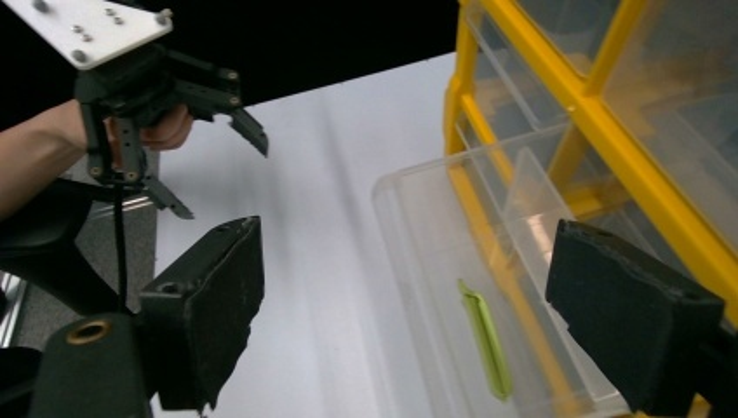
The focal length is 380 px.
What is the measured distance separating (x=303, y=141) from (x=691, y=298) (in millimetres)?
442

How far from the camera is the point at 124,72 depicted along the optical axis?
267mm

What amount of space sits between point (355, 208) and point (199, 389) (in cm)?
35.1

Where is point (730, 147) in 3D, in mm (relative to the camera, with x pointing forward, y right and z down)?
(123, 118, -20)

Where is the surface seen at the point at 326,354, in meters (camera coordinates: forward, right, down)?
(0.333, -0.037, 0.128)

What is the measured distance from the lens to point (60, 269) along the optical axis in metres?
0.473

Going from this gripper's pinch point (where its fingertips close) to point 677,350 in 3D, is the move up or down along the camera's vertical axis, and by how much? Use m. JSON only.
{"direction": "down", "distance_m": 0.018}

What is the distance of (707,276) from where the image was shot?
13.1 cm

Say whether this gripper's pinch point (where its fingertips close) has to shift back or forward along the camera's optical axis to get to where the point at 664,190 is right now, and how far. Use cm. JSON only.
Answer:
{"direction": "forward", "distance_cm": 3.3}

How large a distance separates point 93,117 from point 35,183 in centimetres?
17.7

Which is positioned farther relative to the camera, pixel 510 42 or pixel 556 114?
pixel 510 42

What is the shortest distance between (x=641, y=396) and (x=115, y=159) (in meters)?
0.326

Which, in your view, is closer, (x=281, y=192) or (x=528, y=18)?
(x=528, y=18)

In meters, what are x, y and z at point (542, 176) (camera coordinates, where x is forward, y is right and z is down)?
(0.181, 0.083, -0.015)

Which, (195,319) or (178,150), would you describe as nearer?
(195,319)

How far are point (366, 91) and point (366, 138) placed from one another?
8.5cm

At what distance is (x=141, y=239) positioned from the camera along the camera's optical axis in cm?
112.0

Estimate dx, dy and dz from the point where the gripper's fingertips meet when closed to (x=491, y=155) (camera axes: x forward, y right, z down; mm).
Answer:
(80, 54, -34)

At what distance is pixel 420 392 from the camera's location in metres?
0.309

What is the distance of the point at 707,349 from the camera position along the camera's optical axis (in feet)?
0.208

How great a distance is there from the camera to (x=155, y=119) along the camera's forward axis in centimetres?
31.1

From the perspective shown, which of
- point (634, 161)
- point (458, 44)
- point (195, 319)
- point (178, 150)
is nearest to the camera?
point (195, 319)

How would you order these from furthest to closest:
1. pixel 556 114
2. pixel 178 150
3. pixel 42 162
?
pixel 178 150, pixel 42 162, pixel 556 114

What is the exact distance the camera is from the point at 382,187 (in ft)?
0.606

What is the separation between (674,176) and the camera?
0.469ft

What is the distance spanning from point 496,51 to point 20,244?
48.5 centimetres

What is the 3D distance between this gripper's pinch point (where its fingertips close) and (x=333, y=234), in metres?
0.290
